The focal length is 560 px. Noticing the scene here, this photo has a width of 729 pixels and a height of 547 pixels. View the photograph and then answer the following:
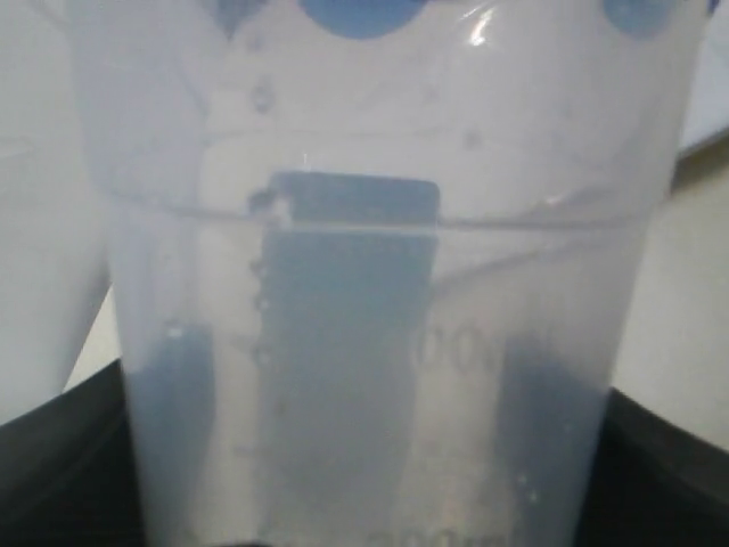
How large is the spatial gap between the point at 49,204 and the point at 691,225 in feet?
1.76

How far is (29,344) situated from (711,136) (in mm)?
481

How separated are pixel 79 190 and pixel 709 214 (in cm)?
56.0

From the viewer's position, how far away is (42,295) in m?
0.49

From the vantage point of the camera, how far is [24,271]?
48.3 centimetres

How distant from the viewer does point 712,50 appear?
0.681 feet

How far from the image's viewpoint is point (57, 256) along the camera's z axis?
51.6 cm

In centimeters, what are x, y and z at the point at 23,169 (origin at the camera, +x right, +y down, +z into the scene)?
(-31.7, -7.4, 53.0)

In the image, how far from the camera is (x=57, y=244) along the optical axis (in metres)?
0.52

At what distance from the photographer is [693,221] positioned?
0.573 feet

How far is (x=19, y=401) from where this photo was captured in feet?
1.40

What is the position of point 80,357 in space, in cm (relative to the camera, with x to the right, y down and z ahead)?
(-23.9, 9.3, 48.1)

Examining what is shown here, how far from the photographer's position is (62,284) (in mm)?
507

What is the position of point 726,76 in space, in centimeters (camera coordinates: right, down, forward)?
(12.7, -6.0, 19.8)

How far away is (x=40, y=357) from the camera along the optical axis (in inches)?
17.97
